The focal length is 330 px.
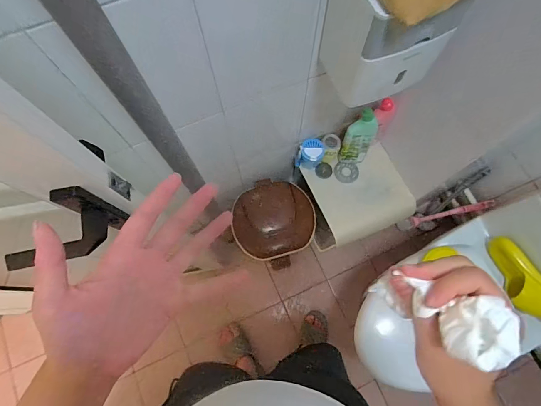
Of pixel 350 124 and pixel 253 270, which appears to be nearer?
pixel 350 124

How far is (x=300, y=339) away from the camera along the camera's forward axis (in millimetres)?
1249

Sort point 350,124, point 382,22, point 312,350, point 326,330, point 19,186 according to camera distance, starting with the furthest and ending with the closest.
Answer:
point 326,330
point 350,124
point 312,350
point 382,22
point 19,186

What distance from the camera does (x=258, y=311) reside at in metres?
1.275

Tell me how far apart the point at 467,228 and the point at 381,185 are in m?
0.282

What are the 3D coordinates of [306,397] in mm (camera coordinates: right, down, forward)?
(46, 244, 412)

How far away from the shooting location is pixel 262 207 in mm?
1112

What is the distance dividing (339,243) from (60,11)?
3.188 ft

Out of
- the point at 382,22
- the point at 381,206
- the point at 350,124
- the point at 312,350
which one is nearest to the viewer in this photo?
the point at 382,22

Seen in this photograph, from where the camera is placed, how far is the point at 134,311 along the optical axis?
0.865ft

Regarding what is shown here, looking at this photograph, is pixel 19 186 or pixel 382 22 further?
pixel 382 22

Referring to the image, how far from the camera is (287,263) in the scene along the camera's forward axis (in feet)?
4.269

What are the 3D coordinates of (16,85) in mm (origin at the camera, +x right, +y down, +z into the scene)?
(-313, -145, 419)

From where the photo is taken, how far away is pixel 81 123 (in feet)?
1.766

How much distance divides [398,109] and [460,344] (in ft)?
3.062

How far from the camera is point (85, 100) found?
0.520 metres

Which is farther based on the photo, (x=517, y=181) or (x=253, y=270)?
(x=253, y=270)

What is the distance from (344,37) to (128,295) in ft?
1.770

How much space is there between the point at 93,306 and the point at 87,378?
0.055m

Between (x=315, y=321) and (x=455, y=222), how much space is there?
65.5cm

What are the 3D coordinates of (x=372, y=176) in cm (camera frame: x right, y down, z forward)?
(33.9, -8.8, 107.5)

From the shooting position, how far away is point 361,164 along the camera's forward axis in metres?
1.091

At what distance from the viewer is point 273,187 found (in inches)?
43.25
